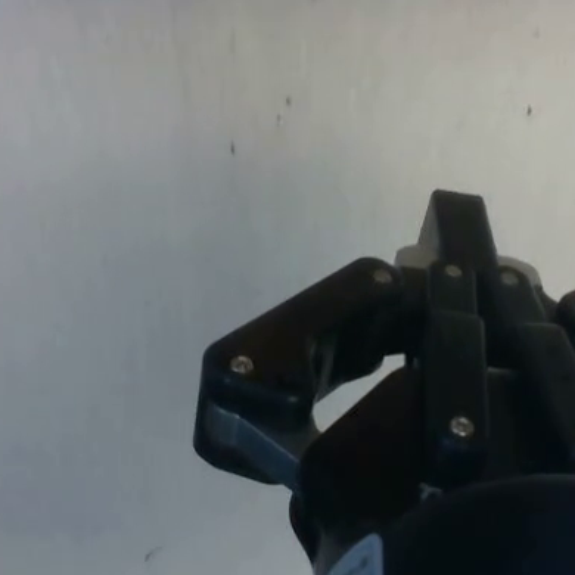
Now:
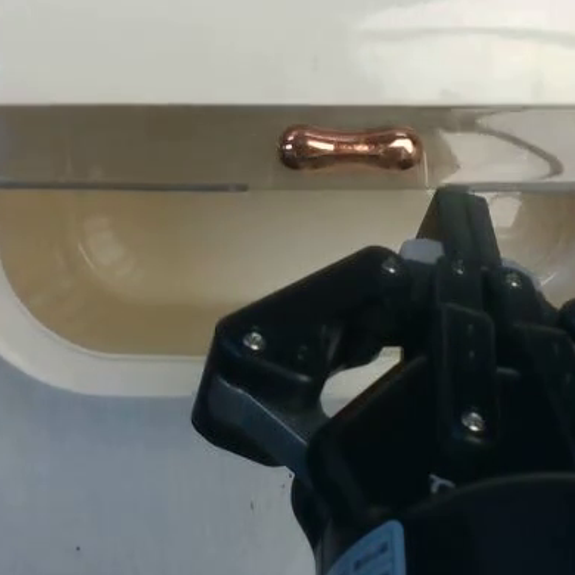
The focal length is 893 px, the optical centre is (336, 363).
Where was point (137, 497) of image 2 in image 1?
[41, 134]
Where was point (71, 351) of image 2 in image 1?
out of view
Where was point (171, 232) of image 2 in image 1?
out of view
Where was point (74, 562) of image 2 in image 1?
out of view
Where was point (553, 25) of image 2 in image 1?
out of view
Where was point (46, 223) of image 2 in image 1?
out of view
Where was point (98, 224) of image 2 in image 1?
out of view
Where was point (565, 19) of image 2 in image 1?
out of view
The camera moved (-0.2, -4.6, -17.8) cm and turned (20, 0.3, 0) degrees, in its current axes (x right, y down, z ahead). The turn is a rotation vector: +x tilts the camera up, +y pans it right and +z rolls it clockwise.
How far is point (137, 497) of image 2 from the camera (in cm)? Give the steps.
In image 1: (41, 134)
Lens distortion: small
Corrected for the turn = (41, 134) rotated by (-20, -0.3, 0) degrees = (44, 451)
Parallax in x = 44 - 137 = -93 px
Pixels from centre = 44 - 336 = -292 px
Depth = (focal length * move right - pixels from centre * move ahead) / parallax = (893 * (-0.2) - (-292) * (-17.8)) / (-93) = (-178.6 - 5197.6) / (-93) = -5376.2 / (-93) = 57.8 cm
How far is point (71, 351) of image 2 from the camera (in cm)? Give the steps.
In image 1: out of view, so can't triangulate
Depth ≈ 41.1 cm
